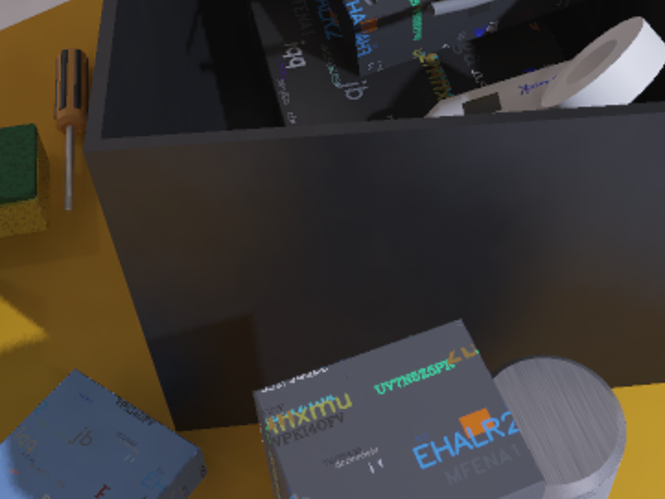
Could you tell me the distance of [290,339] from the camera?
0.515 metres

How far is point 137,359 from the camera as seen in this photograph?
60.7 cm

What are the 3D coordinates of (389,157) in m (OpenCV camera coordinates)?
(0.023, -0.036, 0.415)

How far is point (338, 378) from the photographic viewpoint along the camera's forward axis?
353mm

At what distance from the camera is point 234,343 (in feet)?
1.688

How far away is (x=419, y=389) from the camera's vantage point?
348 millimetres

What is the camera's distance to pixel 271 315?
1.634ft

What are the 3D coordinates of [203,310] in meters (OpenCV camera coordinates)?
(-0.057, 0.027, 0.491)

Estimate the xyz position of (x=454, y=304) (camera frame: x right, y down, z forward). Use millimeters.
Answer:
(58, 26, 501)

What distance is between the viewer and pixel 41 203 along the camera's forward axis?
2.141 feet

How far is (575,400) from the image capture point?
43.9 cm

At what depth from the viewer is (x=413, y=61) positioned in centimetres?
66.2
